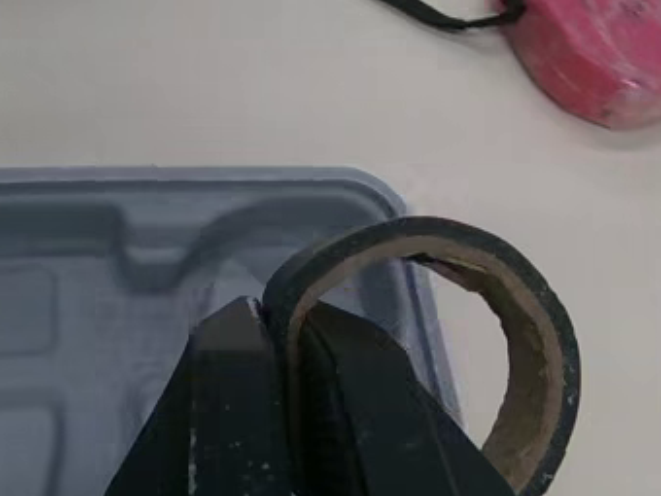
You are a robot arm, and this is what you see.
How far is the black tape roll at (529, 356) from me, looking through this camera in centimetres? Seen from the camera, the black tape roll at (529, 356) lies at a depth of 9.8 centimeters.
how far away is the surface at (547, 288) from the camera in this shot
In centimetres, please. The surface at (547, 288) is at a depth of 9.5 centimeters.
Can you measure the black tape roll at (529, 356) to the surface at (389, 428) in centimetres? The distance of the black tape roll at (529, 356) from the surface at (389, 428) is about 3.5 centimeters.
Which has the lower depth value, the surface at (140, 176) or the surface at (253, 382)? Of the surface at (140, 176) and the surface at (253, 382), the camera is closer to the surface at (253, 382).
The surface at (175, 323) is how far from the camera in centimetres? The distance between the lens and the surface at (175, 323) is 14.8 centimeters.
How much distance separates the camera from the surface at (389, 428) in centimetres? By my estimate, the surface at (389, 428) is 6.9 centimeters from the camera.
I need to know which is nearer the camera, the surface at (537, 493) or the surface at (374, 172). In the depth comparison of the surface at (537, 493) and the surface at (374, 172), the closer one is the surface at (537, 493).
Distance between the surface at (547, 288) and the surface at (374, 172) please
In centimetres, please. In the real scene, the surface at (547, 288) and the surface at (374, 172) are separated by 9.6 centimeters, point to point.
